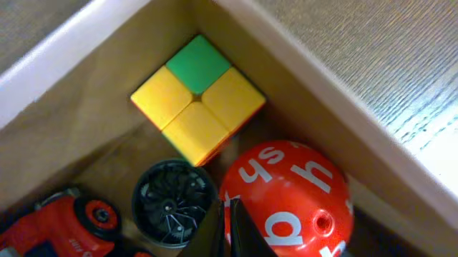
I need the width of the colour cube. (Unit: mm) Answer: 49 mm
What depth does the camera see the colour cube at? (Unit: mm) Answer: 118 mm
